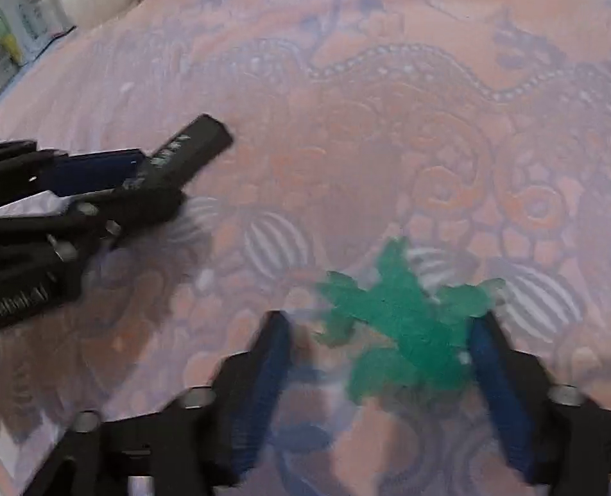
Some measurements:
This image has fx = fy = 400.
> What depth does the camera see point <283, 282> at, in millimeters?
142
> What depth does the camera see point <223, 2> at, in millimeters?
289
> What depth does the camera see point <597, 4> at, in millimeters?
192
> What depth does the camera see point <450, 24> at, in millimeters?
209
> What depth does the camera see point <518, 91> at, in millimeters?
166
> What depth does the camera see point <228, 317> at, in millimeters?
140
